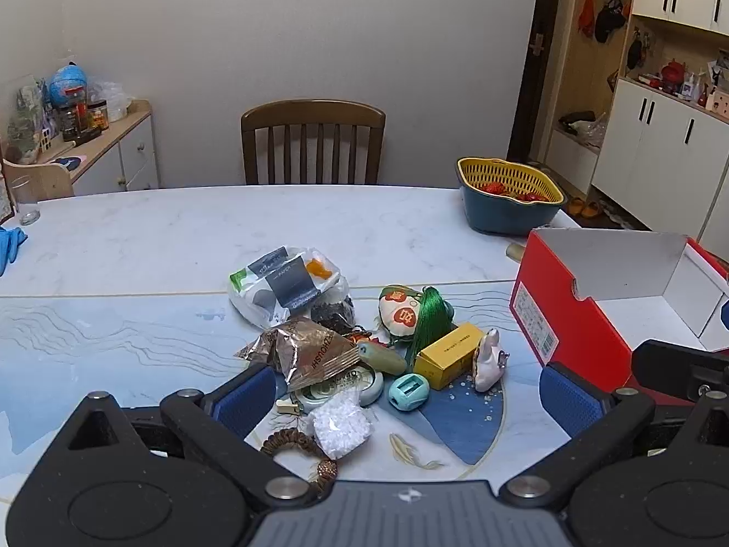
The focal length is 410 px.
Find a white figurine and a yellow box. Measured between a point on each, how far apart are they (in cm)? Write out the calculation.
White figurine: pixel (490, 354), depth ~ 37.4 cm
Yellow box: pixel (448, 352), depth ~ 38.3 cm
Gap across the image ~ 3.8 cm
Depth gap = 38.3 - 37.4 = 0.9 cm
Distance = sqrt(gap across the image**2 + depth gap**2) = sqrt(3.8**2 + 0.9**2) = 3.9 cm
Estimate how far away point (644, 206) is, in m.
2.236
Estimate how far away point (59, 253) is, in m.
0.470
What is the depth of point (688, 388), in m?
0.121
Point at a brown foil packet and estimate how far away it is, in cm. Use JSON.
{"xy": [308, 350], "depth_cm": 34.3}
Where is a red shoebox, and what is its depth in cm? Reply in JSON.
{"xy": [572, 308], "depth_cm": 36.9}
